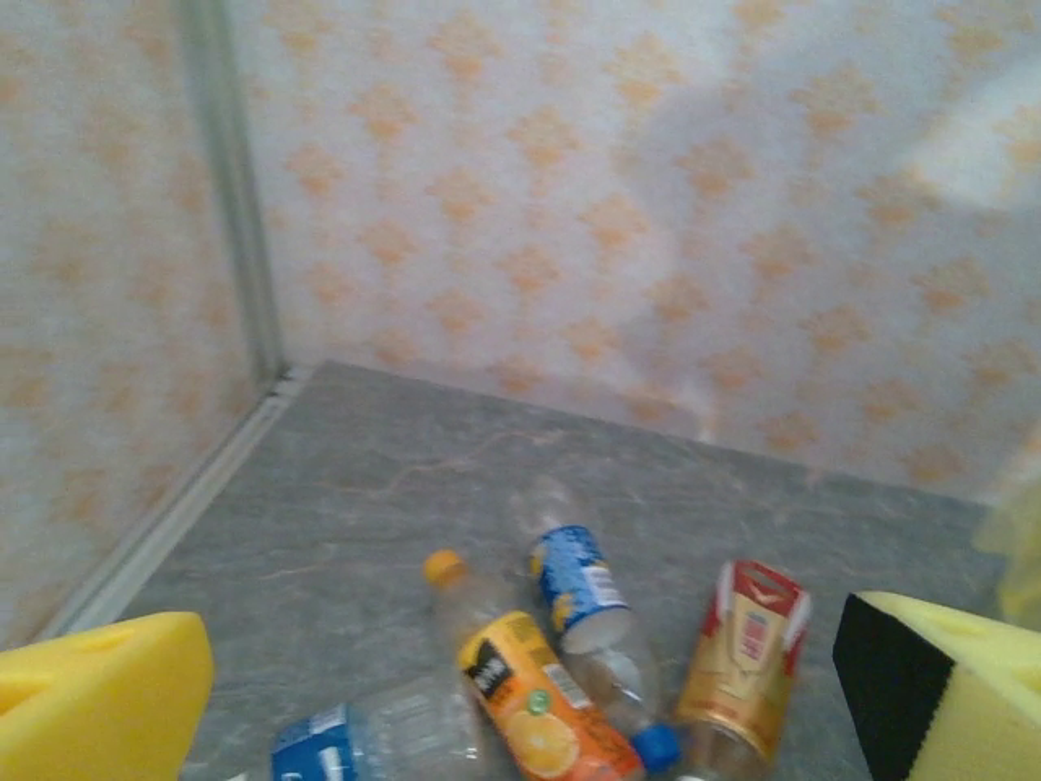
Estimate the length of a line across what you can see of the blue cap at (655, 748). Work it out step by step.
Actual size ≈ 2.6 cm
Edge pixels: (639, 757), (675, 739)
Size in the image = √((675 - 639)² + (757 - 739)²) = 40 px
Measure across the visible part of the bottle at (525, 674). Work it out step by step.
Actual size ≈ 5.6 cm
Edge pixels: (483, 707), (553, 654)
Size in the image = √((553 - 483)² + (707 - 654)²) = 88 px
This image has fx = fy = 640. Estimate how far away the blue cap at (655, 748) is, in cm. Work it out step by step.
Depth = focal length × actual size / size in the image = 640 × 2.6 / 40 = 41.6 cm
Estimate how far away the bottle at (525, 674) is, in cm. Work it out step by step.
Depth = focal length × actual size / size in the image = 640 × 5.6 / 88 = 40.7 cm
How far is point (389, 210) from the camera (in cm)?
60.9
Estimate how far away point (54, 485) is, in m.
0.495
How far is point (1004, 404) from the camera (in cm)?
57.8
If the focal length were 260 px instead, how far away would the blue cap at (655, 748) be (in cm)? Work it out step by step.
Depth = focal length × actual size / size in the image = 260 × 2.6 / 40 = 16.9 cm
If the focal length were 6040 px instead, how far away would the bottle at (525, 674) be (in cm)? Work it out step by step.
Depth = focal length × actual size / size in the image = 6040 × 5.6 / 88 = 384.4 cm
